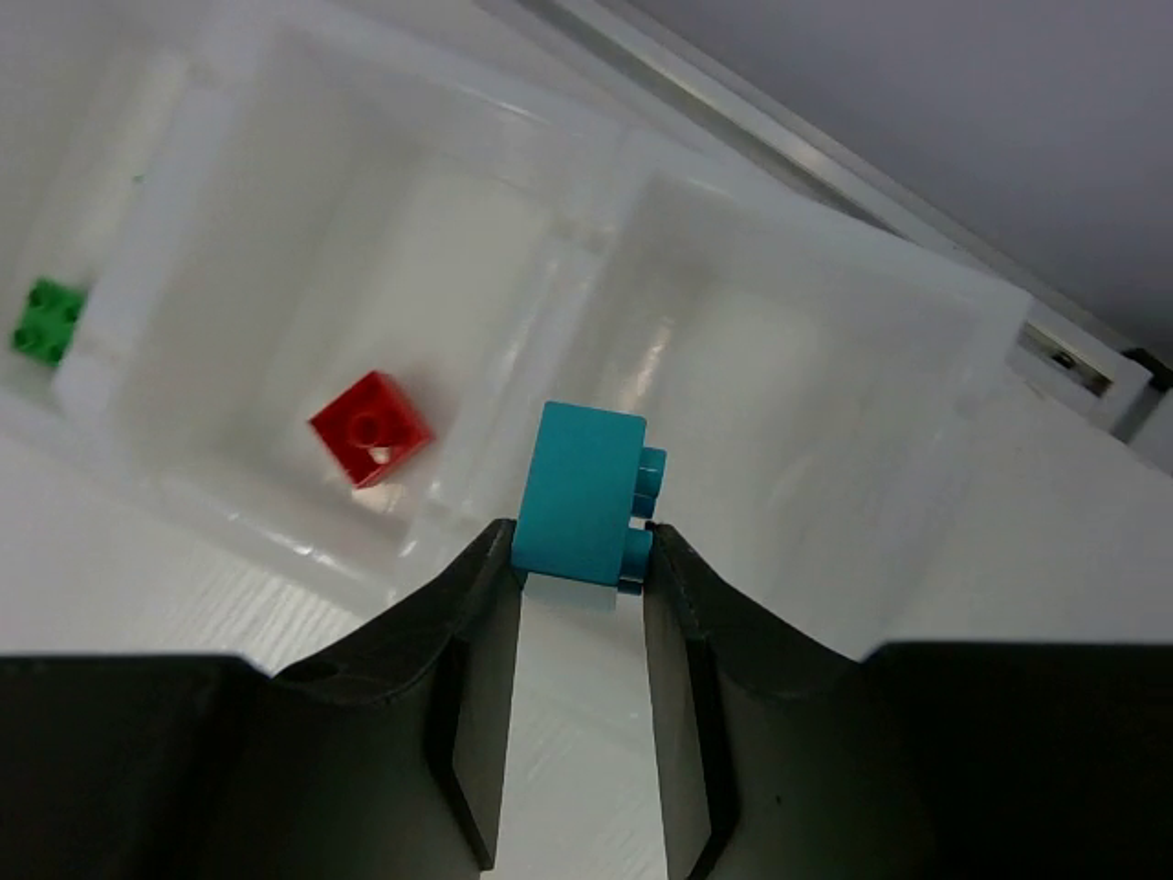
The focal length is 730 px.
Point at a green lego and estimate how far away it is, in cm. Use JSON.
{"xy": [43, 338], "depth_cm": 27.2}
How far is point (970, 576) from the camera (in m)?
0.265
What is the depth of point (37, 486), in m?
0.299
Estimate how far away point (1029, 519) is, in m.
0.263
